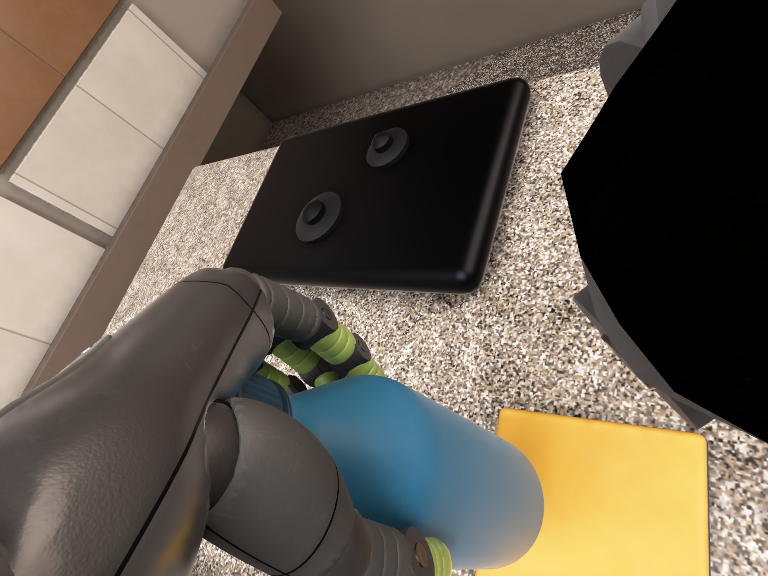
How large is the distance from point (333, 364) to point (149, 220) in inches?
38.72

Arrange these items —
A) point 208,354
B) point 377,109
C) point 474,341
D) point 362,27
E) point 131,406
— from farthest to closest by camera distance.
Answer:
point 377,109 > point 362,27 > point 474,341 > point 208,354 > point 131,406

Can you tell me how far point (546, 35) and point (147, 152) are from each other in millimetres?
1465

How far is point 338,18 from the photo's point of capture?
6.235ft

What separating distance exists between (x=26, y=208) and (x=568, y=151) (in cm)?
97.6

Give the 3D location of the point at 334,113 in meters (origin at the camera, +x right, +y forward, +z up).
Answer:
(-0.258, 2.350, 0.910)

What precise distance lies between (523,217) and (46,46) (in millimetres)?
996

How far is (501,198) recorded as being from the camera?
423 mm

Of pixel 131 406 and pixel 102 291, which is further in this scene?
pixel 102 291

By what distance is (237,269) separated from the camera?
0.461ft

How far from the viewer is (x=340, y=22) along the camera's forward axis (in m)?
1.916

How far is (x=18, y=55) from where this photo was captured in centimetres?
84.5

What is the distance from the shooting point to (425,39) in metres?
1.862

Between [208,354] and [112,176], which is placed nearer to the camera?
[208,354]

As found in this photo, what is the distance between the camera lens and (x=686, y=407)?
0.036 metres

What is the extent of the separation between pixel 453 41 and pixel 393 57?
0.964 ft

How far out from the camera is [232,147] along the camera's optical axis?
2.533m

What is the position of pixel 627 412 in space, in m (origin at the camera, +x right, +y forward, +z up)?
(0.164, 0.303, -0.084)

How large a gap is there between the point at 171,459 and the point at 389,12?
206.1 cm

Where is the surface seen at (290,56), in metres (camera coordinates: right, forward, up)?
(-0.453, 2.186, 1.123)

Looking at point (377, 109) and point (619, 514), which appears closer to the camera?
point (619, 514)

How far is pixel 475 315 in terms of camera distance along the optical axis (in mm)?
404

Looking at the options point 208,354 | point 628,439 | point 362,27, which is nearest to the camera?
point 208,354
